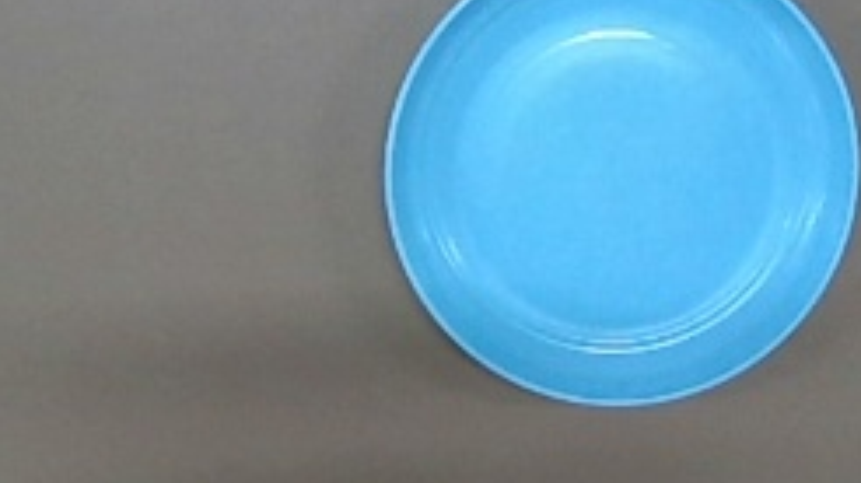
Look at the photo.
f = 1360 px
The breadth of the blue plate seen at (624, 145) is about 197 millimeters.
